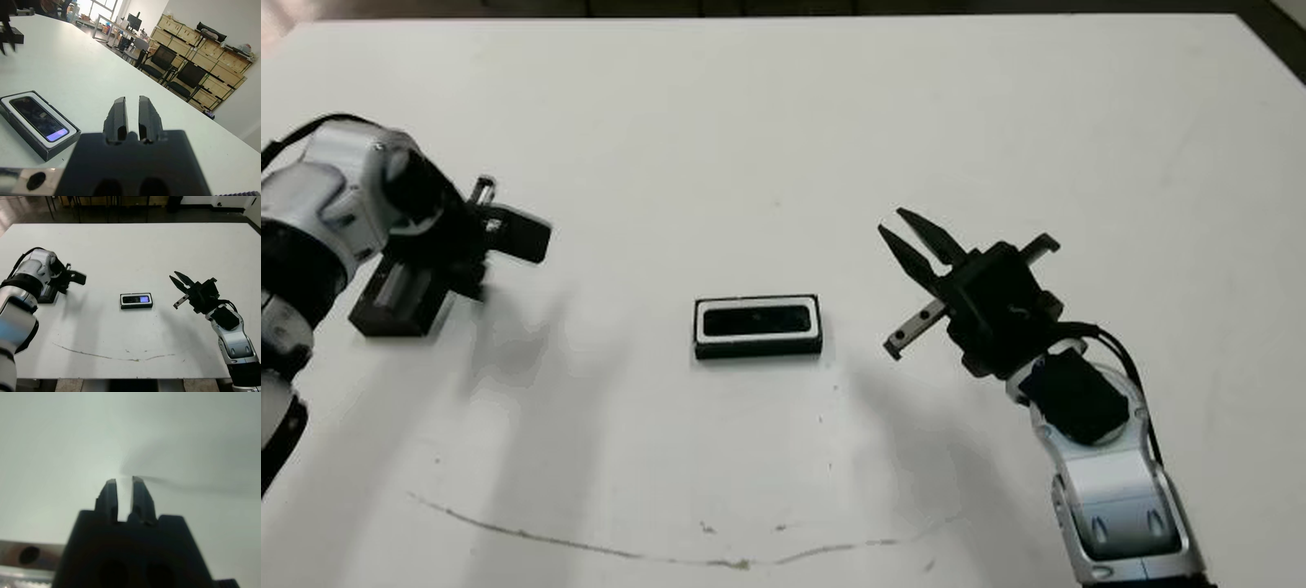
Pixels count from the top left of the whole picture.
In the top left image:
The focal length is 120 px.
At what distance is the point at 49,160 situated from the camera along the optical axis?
5.84 inches

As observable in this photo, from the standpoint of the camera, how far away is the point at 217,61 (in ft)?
7.308

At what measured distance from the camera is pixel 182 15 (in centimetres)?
263.5

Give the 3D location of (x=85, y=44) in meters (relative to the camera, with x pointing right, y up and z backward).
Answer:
(-0.243, 0.295, -0.595)

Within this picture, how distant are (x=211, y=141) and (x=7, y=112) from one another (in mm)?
494

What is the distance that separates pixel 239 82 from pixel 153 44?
6.283 ft

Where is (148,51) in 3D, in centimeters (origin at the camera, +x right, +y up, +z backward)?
(26.3, 104.6, -237.0)

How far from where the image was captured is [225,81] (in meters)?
2.216

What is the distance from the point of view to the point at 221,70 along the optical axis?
2.223m

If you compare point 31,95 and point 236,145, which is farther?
point 236,145

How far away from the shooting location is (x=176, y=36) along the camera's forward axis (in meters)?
2.667

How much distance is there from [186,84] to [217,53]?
890 mm

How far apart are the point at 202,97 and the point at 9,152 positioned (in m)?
2.735

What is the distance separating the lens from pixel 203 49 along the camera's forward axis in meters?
2.481

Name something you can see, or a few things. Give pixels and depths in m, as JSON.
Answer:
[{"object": "box", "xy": [61, 147], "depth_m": 0.156}]

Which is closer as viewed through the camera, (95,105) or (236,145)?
(95,105)

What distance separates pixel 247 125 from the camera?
2.127 metres

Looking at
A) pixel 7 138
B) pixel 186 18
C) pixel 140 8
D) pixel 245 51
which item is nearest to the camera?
pixel 7 138
